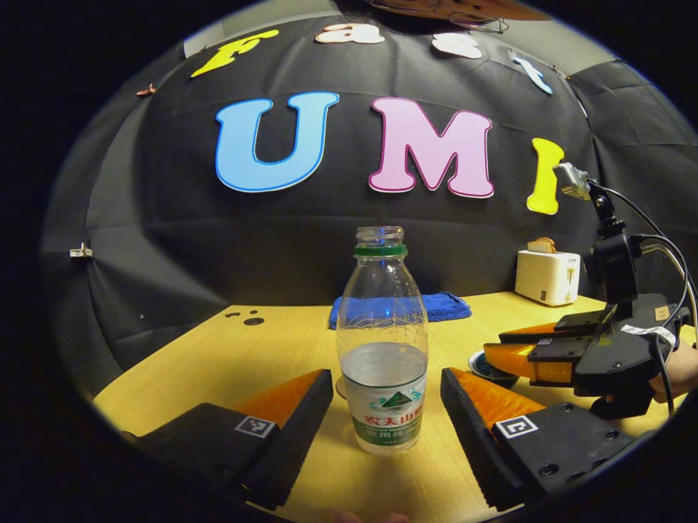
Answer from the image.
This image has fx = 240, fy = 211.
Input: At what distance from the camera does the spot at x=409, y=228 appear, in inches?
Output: 21 in.
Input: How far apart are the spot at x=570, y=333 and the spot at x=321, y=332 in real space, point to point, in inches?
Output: 16 in.
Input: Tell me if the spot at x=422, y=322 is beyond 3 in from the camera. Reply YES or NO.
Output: YES.
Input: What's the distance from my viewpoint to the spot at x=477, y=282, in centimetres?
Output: 59 cm.
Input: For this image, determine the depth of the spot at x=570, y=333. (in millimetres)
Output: 150 mm.
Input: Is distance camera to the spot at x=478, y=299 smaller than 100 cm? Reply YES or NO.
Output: YES.
